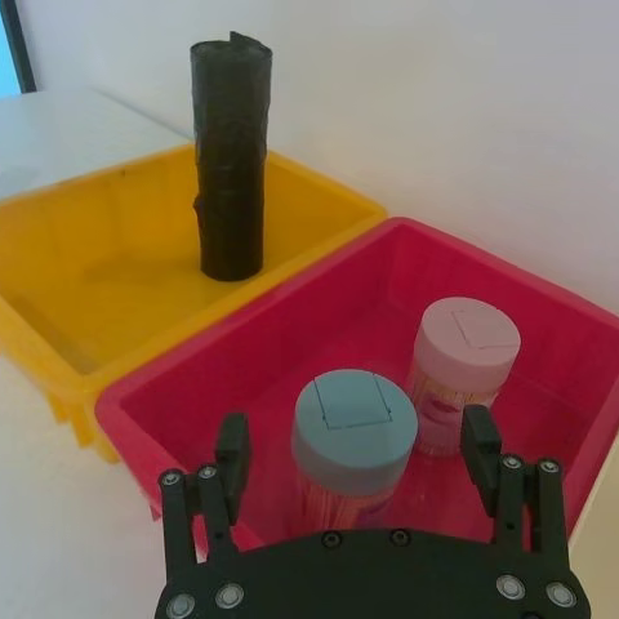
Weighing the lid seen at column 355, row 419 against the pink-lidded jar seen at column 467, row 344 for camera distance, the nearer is the lid.
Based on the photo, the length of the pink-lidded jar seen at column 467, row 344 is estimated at 9cm.
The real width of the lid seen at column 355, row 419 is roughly 5cm.
